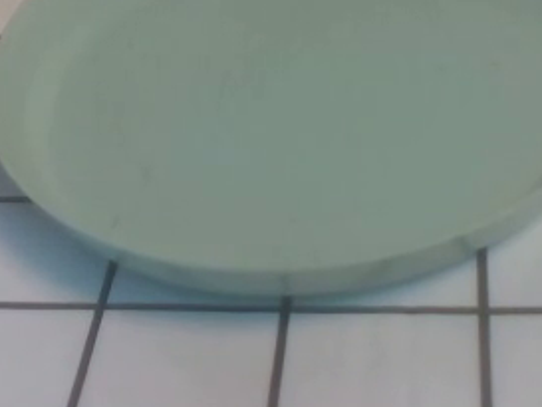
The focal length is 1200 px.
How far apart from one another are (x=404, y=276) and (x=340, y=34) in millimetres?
110

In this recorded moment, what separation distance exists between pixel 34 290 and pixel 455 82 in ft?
0.451

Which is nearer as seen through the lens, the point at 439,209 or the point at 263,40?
the point at 439,209

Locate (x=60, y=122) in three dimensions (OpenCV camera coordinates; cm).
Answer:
(-6.5, -2.5, 36.8)

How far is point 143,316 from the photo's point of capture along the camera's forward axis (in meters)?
0.310

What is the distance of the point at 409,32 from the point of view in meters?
0.379

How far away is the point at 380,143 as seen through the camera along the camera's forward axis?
1.127 ft

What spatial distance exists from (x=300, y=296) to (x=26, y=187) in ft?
0.273

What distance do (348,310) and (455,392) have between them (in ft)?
0.116

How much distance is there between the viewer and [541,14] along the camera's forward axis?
1.235 ft

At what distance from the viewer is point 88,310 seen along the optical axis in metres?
0.313

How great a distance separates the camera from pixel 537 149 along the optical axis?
0.334 m

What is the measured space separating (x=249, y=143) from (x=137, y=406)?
9.3 centimetres

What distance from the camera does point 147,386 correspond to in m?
0.294

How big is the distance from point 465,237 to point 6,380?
0.118 metres

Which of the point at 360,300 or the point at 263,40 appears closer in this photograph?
the point at 360,300

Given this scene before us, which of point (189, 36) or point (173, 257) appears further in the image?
point (189, 36)

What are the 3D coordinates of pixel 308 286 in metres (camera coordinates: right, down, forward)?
(0.009, 0.021, 0.298)

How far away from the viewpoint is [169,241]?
32.5 centimetres

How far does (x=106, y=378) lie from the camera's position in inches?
11.68

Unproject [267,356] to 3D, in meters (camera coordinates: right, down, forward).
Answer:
(-0.001, 0.037, 0.296)
